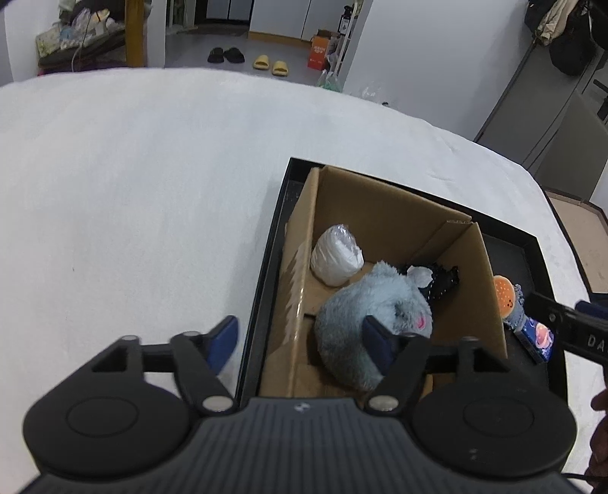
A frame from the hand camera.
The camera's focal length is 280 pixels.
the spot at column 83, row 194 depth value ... 11 inches
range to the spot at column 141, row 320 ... 8 inches
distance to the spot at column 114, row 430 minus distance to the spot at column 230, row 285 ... -8 inches
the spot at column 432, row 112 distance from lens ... 55 inches
